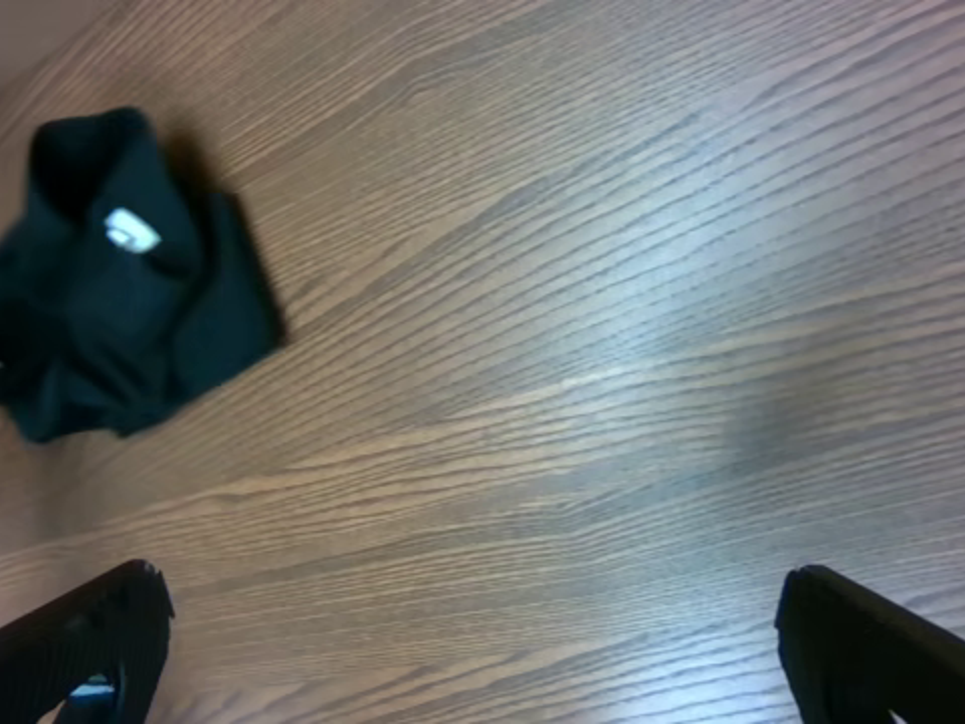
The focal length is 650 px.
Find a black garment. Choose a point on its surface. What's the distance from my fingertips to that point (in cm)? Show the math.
Where the fingertips would meet: pixel (471, 598), depth ≈ 9.5 cm
Black garment: pixel (149, 320), depth ≈ 46.1 cm
Forward = object depth − fingertip depth = 46.1 − 9.5 = 36.6 cm
Right of the fingertips ≈ -22.9 cm
Down from the fingertips ≈ -6.2 cm
Straight-line distance = √(forward² + right² + down²) = √(36.6² + (-22.9)² + (-6.2)²) = 43.6 cm
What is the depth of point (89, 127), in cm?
44.4
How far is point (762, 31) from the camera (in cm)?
34.1
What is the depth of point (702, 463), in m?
0.376
